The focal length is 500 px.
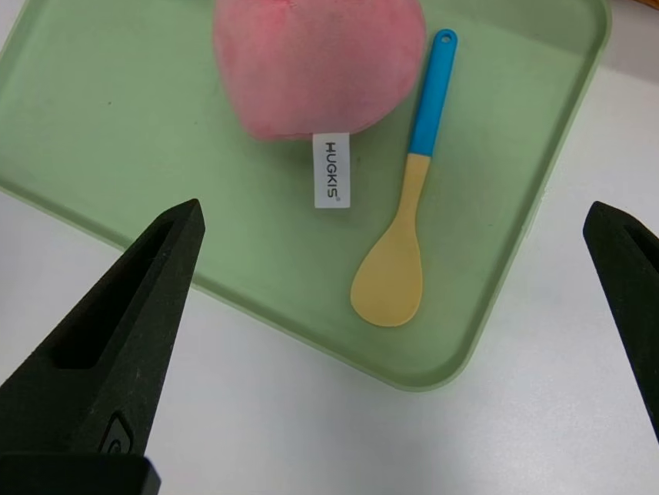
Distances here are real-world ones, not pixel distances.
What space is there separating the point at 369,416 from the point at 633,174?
211mm

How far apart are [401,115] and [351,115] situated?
64 mm

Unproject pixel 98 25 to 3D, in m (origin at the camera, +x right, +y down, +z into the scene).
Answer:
(-0.168, -0.161, 0.365)

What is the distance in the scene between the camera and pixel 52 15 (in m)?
0.373

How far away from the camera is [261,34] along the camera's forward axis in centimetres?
25.2

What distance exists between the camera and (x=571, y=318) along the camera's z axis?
11.10 inches

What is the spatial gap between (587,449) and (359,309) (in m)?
0.149

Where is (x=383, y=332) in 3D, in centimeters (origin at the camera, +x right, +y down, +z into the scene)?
(3.3, 5.1, 30.1)

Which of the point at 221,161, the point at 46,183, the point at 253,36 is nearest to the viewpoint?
the point at 253,36

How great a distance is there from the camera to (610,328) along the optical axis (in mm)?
277

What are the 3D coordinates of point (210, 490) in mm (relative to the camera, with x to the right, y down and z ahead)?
(-73, 150, 312)

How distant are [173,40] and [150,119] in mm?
59

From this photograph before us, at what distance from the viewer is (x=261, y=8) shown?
25.0cm

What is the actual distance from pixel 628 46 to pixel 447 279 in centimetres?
18.0

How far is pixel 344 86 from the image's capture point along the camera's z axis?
0.816ft

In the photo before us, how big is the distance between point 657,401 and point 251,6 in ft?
0.799

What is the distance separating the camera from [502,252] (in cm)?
29.2

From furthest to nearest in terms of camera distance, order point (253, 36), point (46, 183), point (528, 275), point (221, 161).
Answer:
point (46, 183) > point (221, 161) > point (528, 275) > point (253, 36)

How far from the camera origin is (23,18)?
369 mm

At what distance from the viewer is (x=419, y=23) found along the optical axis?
25.7 centimetres

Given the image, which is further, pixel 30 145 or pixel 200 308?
pixel 30 145

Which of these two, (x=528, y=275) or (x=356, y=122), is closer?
(x=356, y=122)
